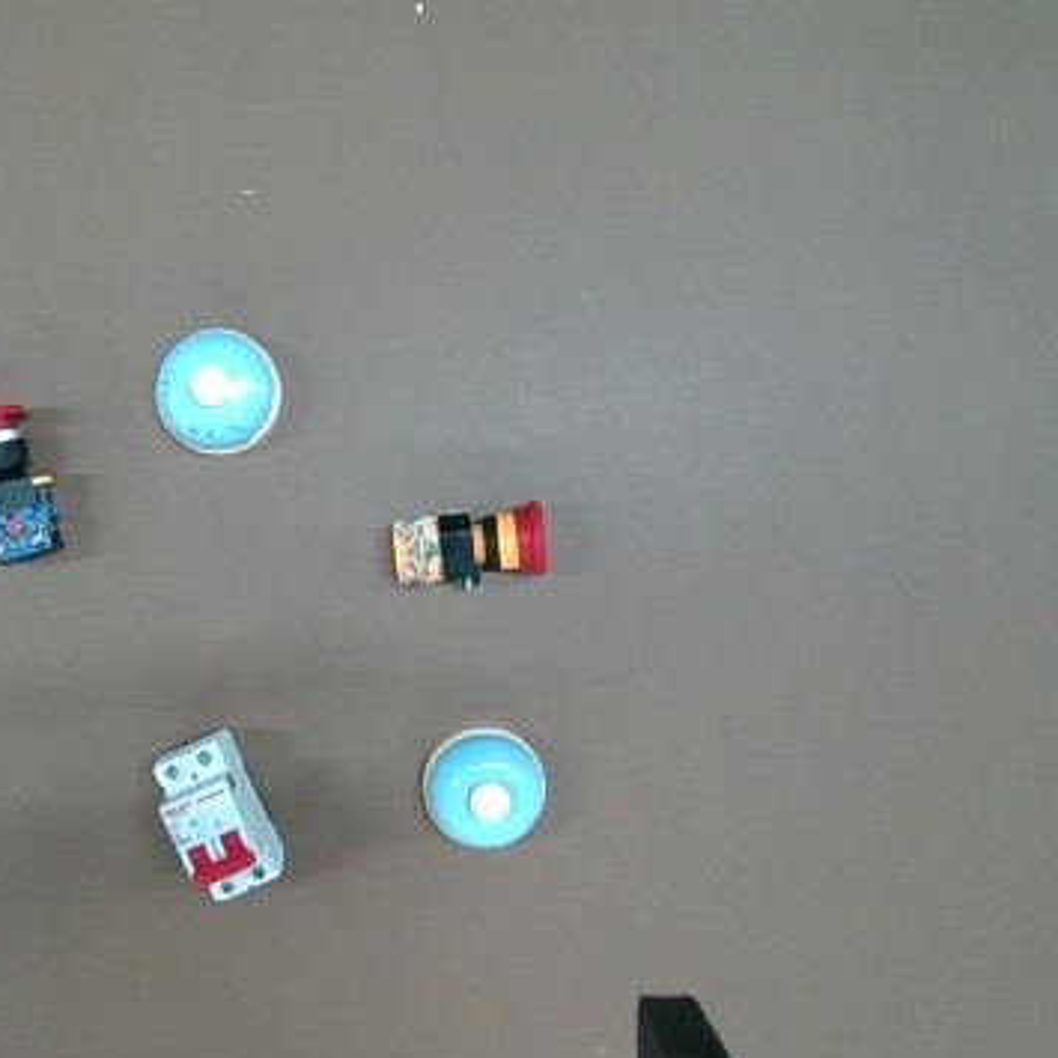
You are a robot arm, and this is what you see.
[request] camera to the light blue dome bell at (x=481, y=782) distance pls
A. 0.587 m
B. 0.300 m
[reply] A
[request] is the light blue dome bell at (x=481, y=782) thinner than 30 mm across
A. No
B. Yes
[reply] A
